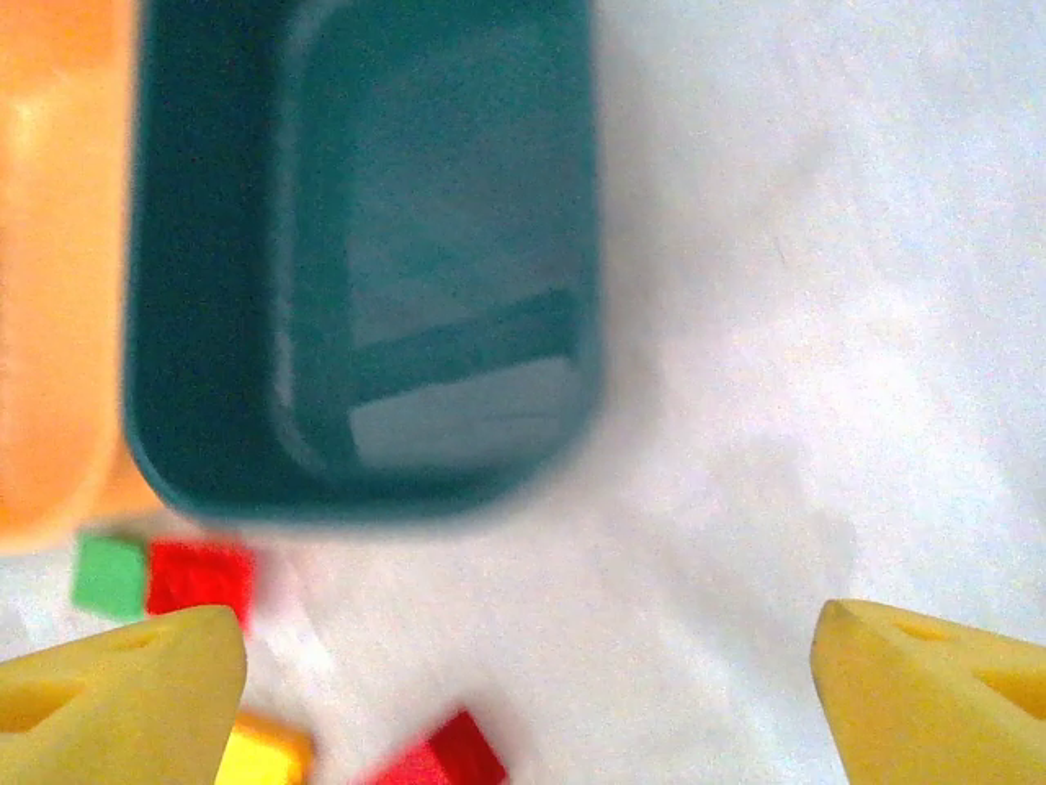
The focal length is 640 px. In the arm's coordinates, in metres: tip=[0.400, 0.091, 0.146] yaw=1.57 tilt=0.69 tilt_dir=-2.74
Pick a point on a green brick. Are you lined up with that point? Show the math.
Green brick: at (110, 563)
Spot straight below the gripper: (646, 559)
Gap right in the picture ≈ -0.227 m
Gap up in the picture ≈ -0.005 m
Picture right, in the arm's axes = (cos(yaw), sin(yaw)) = (cos(1.57), sin(1.57)) = (0.001, 1.000)
Picture up, in the arm's axes = (-sin(yaw), cos(yaw)) = (-1.000, 0.001)
Move = gap right · picture right + gap up · picture up = -0.227 · (0.001, 1.000) + (-0.005) · (-1.000, 0.001) = (0.005, -0.227) m
Goal = tip + move = (0.400, 0.091) + (0.005, -0.227) = (0.405, -0.136) m
Length of the move = √(0.005² + (-0.227)²) = 0.227 m
Lined up (within 0.02 m)? 0.227 ≥ 0.02, so no
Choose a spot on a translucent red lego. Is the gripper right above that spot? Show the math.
Translucent red lego: at (190, 573)
Spot straight below the gripper: (646, 559)
Gap right in the picture ≈ -0.175 m
Gap up in the picture ≈ -0.007 m
Picture right, in the arm's axes = (cos(yaw), sin(yaw)) = (cos(1.57), sin(1.57)) = (0.001, 1.000)
Picture up, in the arm's axes = (-sin(yaw), cos(yaw)) = (-1.000, 0.001)
Move = gap right · picture right + gap up · picture up = -0.175 · (0.001, 1.000) + (-0.007) · (-1.000, 0.001) = (0.007, -0.175) m
Goal = tip + move = (0.400, 0.091) + (0.007, -0.175) = (0.407, -0.084) m
Length of the move = √(0.007² + (-0.175)²) = 0.175 m
Lined up (within 0.02 m)? 0.175 ≥ 0.02, so no
